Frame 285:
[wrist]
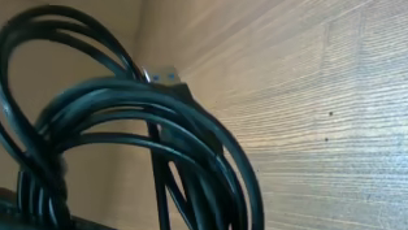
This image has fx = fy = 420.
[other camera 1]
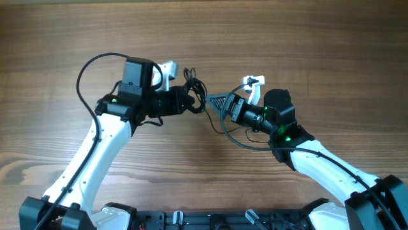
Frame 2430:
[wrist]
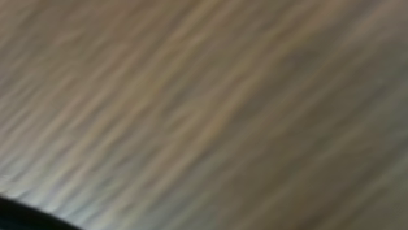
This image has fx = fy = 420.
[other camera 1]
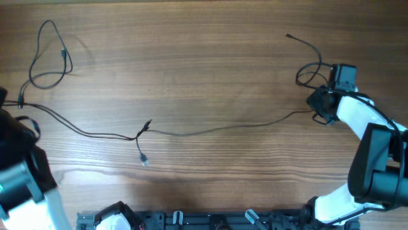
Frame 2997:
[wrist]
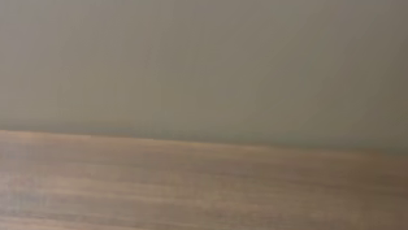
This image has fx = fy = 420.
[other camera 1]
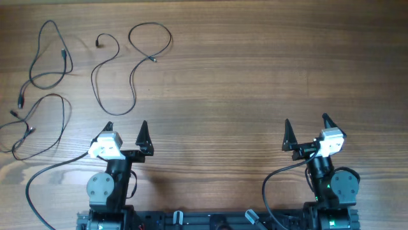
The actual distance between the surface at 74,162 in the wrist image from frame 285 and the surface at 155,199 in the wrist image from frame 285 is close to 30.3 cm.
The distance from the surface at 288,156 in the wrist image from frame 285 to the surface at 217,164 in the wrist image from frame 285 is 21.3 cm.
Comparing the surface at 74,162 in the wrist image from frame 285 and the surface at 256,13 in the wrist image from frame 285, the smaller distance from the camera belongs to the surface at 256,13 in the wrist image from frame 285.
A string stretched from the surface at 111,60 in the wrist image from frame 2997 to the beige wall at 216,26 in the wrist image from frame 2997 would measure 16.5 cm.
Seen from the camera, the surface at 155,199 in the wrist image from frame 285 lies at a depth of 59.4 cm.
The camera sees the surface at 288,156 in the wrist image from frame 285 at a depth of 33.4 cm.
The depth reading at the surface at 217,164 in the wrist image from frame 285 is 13.1 cm.
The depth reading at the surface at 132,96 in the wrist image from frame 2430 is 9.5 cm.
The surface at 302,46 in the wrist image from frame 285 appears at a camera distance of 35.4 cm.
